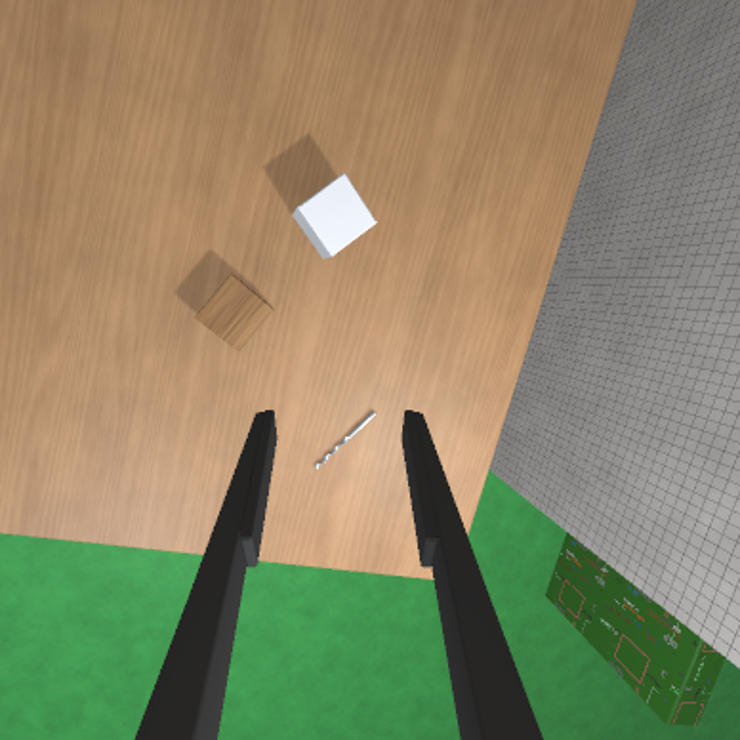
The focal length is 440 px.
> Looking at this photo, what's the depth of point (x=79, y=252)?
27.8cm
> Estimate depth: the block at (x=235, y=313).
29.1cm
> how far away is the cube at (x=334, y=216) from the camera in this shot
28.3cm
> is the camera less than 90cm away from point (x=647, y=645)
no
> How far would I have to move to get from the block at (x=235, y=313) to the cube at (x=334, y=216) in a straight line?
9.3cm
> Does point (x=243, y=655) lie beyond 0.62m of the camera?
yes
